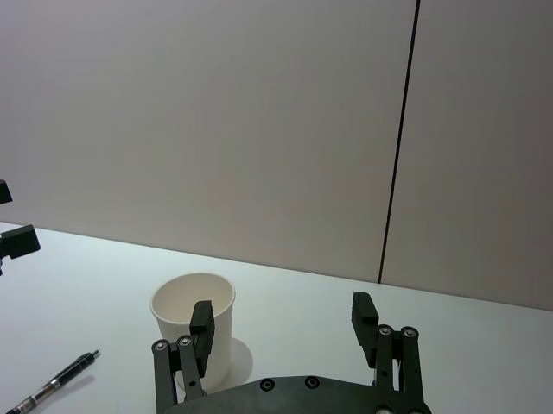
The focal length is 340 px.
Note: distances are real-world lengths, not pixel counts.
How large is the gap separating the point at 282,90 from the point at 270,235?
0.240 metres

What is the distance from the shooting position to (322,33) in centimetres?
43.9

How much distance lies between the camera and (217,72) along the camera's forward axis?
502 mm

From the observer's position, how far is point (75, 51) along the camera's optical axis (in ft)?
1.789

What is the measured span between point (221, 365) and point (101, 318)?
0.734ft

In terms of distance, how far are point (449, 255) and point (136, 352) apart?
1.517ft

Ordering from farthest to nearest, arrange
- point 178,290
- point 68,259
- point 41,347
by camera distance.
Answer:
point 68,259
point 41,347
point 178,290

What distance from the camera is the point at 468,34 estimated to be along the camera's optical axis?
38.8cm

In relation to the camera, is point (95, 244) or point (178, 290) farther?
point (95, 244)

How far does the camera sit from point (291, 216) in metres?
0.563

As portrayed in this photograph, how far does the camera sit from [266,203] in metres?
0.568

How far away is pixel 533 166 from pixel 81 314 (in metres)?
0.650

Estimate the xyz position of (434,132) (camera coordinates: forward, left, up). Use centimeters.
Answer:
(44.4, -20.8, 9.9)

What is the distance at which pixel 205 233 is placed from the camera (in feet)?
2.076

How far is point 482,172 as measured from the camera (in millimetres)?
444

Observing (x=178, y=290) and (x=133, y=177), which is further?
(x=133, y=177)

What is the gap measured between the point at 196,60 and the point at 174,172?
0.627 feet

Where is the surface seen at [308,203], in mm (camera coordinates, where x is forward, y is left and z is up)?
(544, -53, 5)

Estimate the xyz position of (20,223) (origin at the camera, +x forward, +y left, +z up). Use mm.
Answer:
(778, 589, -38)

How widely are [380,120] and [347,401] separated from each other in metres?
0.418

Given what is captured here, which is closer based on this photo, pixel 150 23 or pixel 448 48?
pixel 448 48

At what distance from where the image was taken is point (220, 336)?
35.9 centimetres

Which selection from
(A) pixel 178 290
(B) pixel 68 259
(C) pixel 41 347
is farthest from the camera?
(B) pixel 68 259
